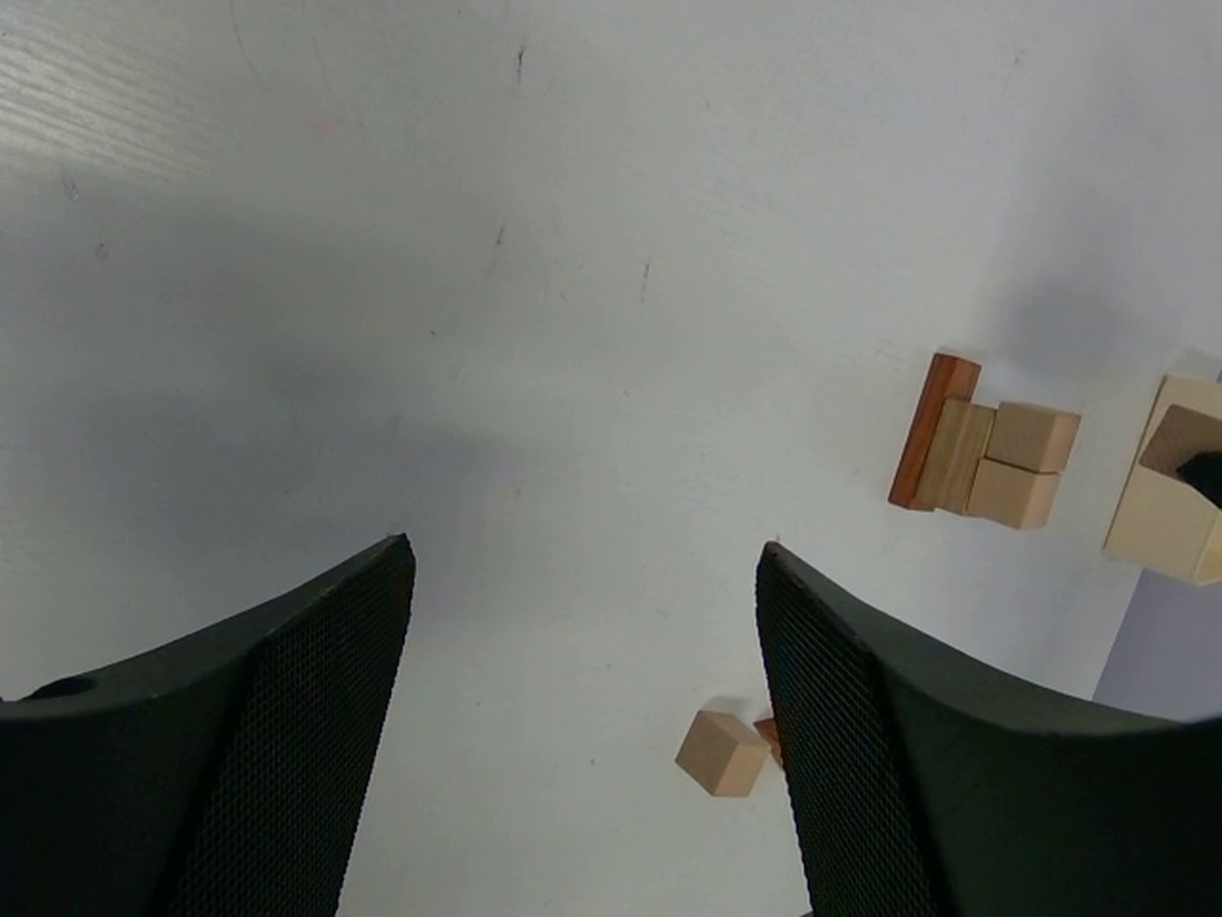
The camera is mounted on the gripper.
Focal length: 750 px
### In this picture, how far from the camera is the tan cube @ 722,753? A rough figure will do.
about 0.37 m

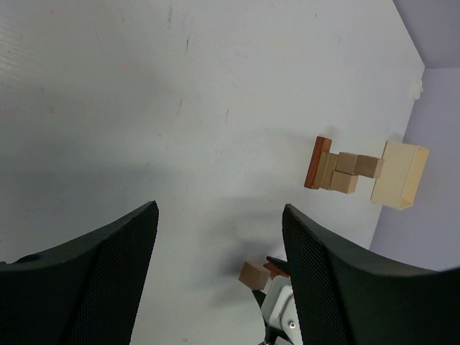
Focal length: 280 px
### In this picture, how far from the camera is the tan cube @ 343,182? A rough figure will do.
about 0.44 m

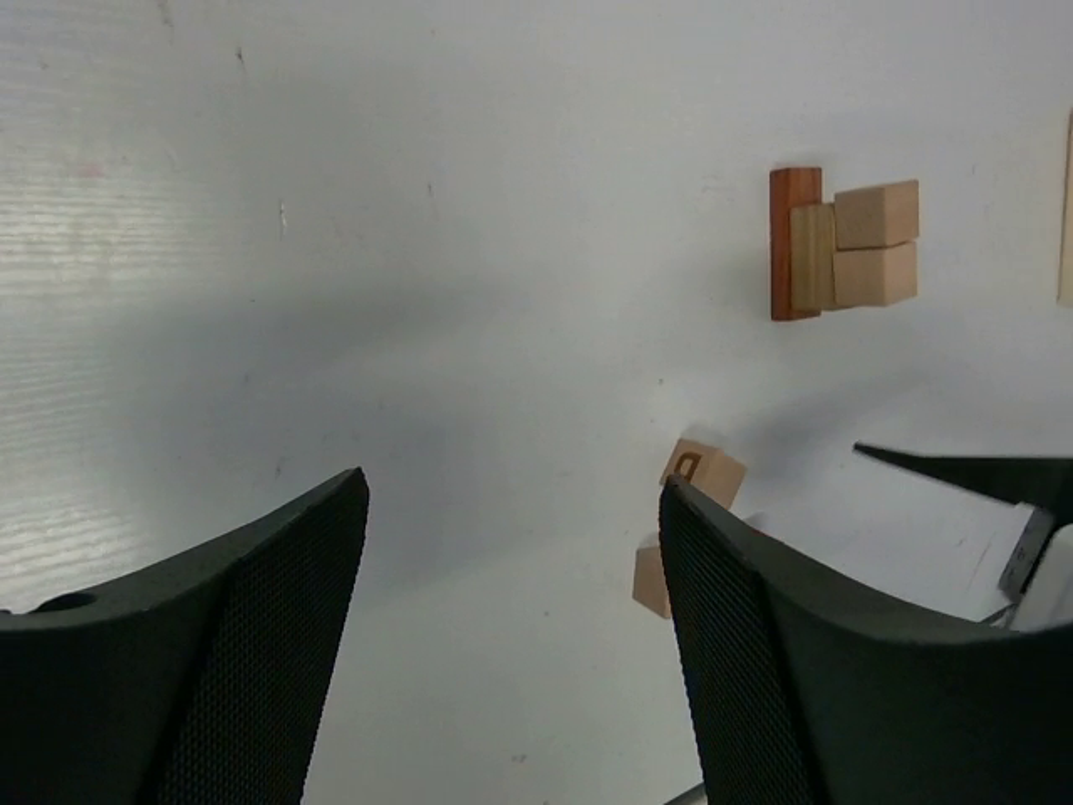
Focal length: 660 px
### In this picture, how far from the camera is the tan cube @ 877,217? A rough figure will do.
about 0.33 m

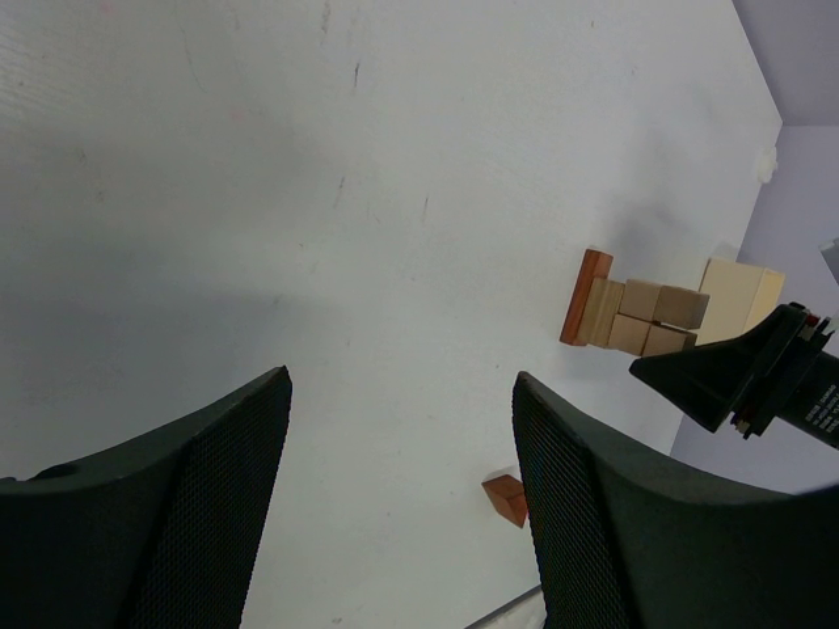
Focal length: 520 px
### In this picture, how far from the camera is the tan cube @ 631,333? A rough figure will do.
about 0.43 m

